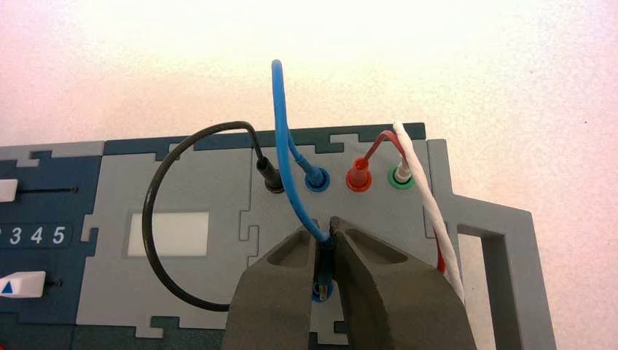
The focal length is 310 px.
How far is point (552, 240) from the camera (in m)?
0.230
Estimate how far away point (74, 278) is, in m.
0.178
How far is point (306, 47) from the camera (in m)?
0.297
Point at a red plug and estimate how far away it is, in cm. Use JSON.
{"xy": [359, 175], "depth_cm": 15.2}
